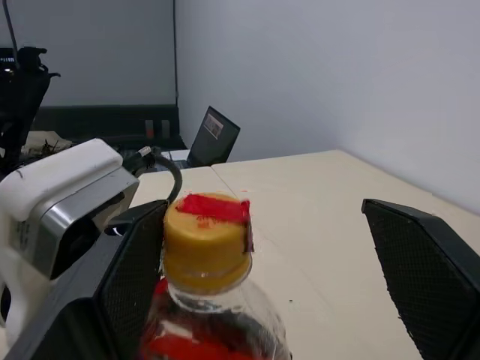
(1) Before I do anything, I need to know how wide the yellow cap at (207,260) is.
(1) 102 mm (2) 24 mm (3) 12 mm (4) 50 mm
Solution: 2
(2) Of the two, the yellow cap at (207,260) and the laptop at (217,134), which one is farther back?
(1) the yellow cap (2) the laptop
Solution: 2
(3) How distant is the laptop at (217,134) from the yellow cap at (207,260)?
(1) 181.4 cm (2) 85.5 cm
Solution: 2
